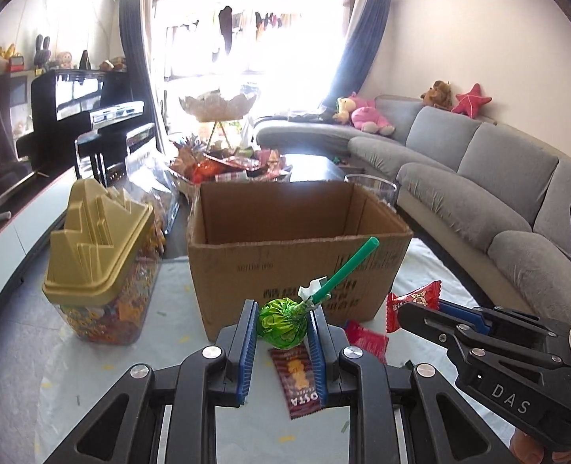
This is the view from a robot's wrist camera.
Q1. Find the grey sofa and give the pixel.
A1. (482, 182)

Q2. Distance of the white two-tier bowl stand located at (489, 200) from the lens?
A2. not found

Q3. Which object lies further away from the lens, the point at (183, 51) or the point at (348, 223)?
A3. the point at (183, 51)

